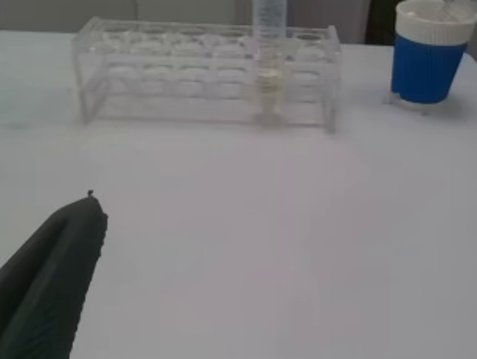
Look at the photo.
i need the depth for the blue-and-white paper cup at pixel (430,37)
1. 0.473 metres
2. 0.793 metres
1.

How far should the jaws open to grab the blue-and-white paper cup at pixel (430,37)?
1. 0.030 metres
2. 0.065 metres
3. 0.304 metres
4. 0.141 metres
2.

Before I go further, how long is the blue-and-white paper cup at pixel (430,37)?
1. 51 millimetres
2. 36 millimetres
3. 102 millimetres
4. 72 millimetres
3.

